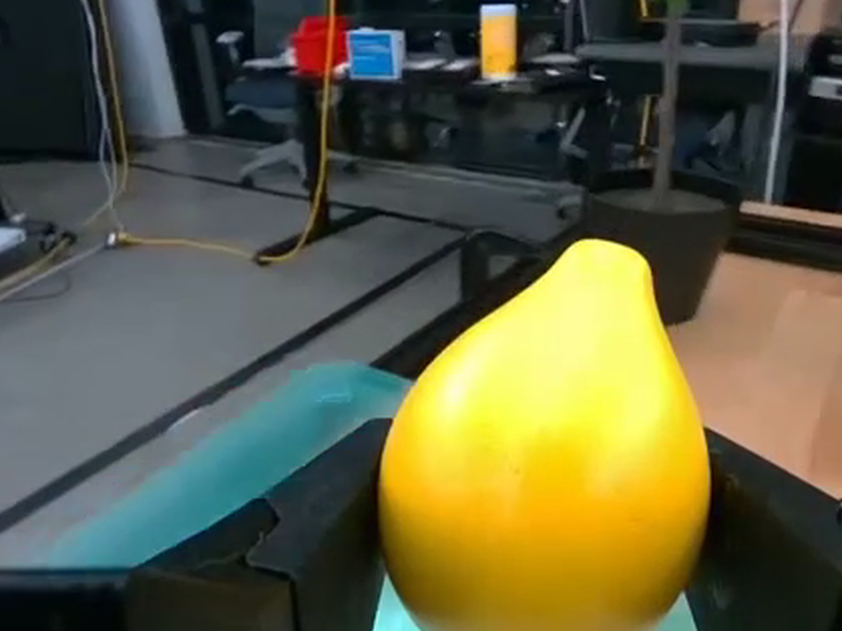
Range to the yellow lemon? 7.4 cm.
